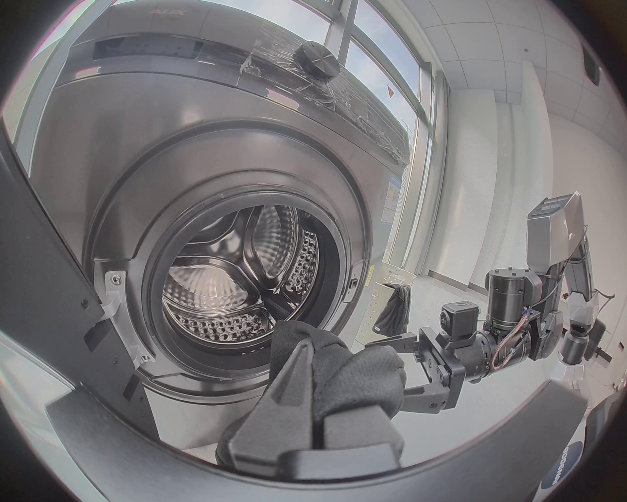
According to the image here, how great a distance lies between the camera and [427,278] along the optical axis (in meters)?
2.02

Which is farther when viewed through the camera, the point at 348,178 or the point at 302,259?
the point at 302,259

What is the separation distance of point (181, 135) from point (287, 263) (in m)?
0.52

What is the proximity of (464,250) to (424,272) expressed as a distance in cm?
63.0

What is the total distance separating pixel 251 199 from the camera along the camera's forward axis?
174 millimetres

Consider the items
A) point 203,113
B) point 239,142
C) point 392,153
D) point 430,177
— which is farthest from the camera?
point 430,177

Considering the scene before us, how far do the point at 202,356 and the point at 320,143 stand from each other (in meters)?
0.36

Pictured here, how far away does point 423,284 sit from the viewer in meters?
1.81

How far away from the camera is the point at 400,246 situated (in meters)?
1.92

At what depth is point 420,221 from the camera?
184.4cm

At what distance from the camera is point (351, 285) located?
362 mm

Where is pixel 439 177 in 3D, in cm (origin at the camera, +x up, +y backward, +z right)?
(89.8, -169.1, 154.0)

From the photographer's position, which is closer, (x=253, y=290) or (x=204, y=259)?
(x=204, y=259)

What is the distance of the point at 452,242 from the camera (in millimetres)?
1801

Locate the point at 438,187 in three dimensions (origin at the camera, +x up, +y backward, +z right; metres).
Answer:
(0.778, -1.725, 1.525)

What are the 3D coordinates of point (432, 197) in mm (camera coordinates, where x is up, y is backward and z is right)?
(641, -1750, 1437)

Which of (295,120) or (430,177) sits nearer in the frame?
(295,120)

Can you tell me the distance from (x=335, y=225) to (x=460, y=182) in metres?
2.37

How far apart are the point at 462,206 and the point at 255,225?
236.5 cm

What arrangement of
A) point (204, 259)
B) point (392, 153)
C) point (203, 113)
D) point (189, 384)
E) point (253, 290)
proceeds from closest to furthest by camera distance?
point (203, 113)
point (189, 384)
point (392, 153)
point (204, 259)
point (253, 290)

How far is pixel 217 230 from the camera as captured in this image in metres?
0.41

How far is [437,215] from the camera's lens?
1883 mm

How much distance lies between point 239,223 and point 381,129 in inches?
15.89
